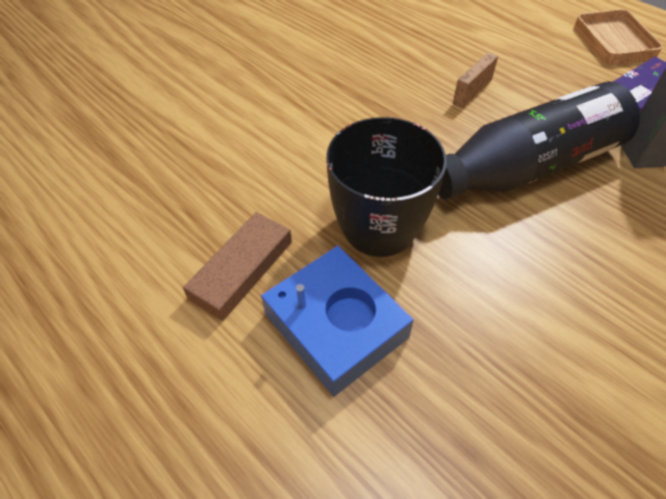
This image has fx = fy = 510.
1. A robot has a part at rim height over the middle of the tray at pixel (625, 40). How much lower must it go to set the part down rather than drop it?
~1 cm.
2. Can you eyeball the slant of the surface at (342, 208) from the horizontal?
~85 degrees.
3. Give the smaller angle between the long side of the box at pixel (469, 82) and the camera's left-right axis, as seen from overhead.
~50 degrees.
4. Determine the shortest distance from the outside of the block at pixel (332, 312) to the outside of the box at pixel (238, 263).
~2 cm.
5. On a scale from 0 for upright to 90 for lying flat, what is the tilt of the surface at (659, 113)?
~0 degrees.
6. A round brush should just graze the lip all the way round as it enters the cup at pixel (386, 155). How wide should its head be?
~7 cm.
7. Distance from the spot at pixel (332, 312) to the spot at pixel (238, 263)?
~7 cm.
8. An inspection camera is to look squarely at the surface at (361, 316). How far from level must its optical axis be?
~90 degrees.
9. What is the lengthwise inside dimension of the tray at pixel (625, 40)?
~7 cm.
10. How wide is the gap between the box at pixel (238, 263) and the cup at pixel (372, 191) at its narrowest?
~3 cm.
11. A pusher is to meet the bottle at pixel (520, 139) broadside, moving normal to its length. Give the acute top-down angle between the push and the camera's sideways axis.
~65 degrees.
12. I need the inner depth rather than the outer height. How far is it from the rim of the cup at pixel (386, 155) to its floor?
~7 cm.
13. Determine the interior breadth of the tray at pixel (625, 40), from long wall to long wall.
~5 cm.
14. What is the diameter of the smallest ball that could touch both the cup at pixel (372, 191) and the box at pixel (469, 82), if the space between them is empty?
~12 cm.
